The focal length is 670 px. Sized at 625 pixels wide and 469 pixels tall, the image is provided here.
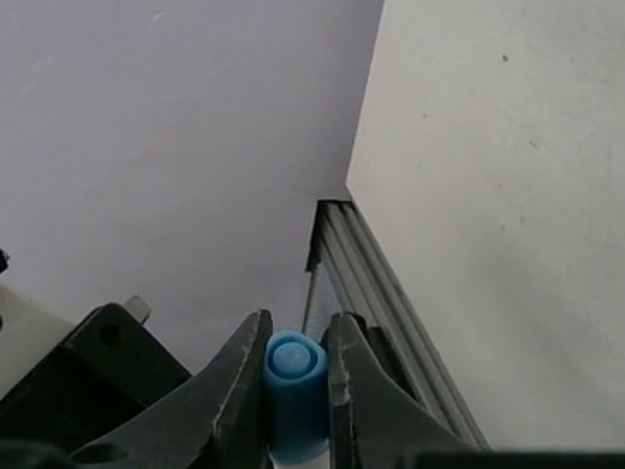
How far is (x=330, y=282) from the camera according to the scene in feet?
2.512

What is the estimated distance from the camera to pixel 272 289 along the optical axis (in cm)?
83.5

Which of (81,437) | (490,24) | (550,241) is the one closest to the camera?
(81,437)

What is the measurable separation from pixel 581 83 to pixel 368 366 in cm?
28.5

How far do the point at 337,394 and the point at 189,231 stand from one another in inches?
27.23

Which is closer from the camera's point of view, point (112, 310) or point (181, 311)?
point (112, 310)

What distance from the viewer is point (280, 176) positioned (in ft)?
2.502

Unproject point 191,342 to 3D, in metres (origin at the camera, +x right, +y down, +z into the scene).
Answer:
(-0.152, 0.136, 0.847)

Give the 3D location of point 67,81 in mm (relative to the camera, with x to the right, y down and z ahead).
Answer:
(-239, -149, 667)

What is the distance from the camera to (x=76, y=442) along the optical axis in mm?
209

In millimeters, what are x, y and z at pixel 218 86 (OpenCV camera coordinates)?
(-96, -152, 700)

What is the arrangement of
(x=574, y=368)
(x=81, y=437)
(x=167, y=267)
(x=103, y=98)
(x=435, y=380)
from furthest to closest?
(x=167, y=267) → (x=103, y=98) → (x=435, y=380) → (x=574, y=368) → (x=81, y=437)

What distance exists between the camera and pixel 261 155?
0.746 m

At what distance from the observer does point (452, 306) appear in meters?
0.471

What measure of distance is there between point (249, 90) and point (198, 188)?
0.123 metres

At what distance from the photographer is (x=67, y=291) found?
2.548 ft

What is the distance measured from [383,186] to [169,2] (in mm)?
271

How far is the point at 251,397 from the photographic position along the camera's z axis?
0.337 ft

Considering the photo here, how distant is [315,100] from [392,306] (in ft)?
0.853

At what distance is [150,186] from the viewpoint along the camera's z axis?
0.737m

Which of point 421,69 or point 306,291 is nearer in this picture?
point 421,69

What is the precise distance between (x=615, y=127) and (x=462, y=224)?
159mm

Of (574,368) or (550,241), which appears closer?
(574,368)
